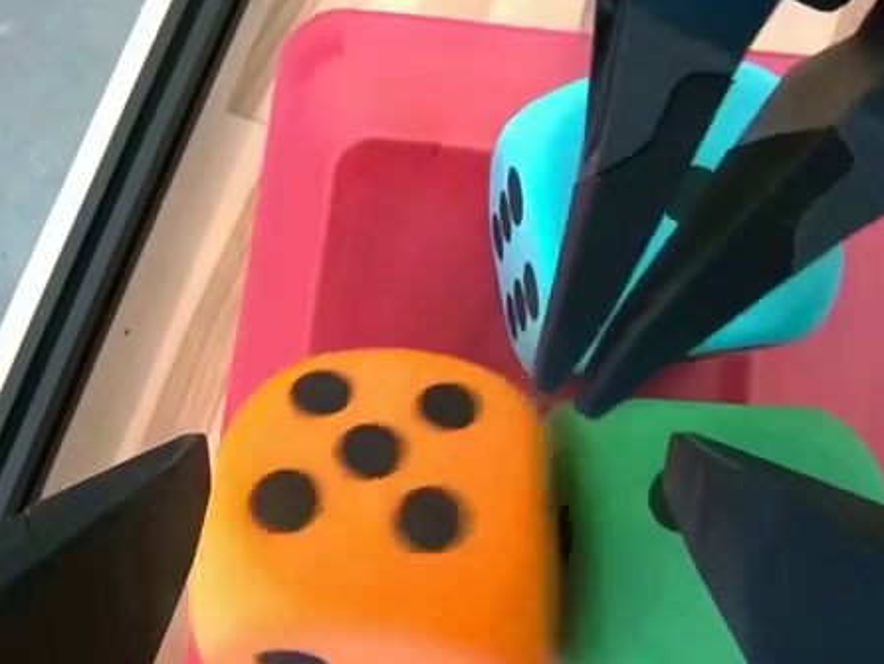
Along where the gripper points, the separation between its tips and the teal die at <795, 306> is 60 millimeters.
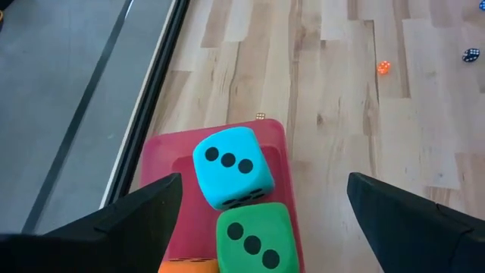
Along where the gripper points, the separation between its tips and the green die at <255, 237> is 98 millimeters.
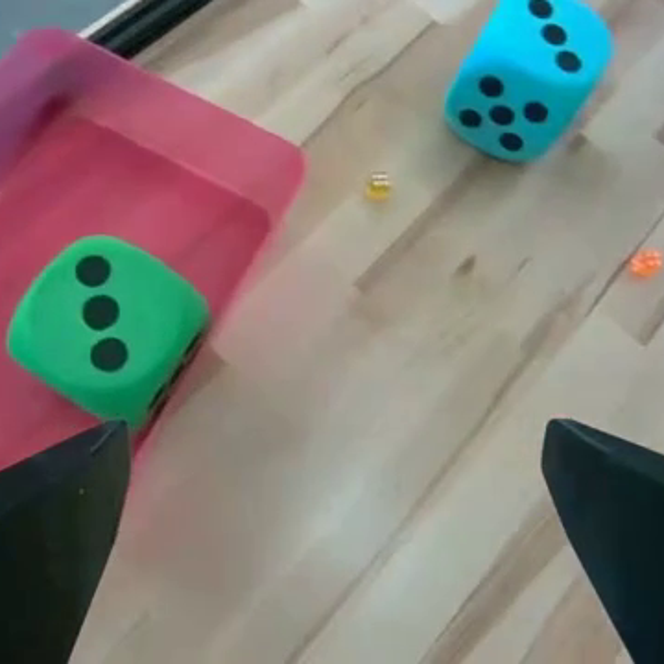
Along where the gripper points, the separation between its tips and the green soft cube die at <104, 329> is 172 millimeters.
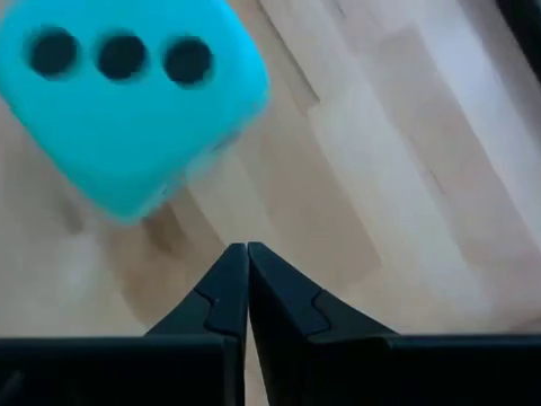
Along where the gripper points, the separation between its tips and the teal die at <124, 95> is 32 millimeters.
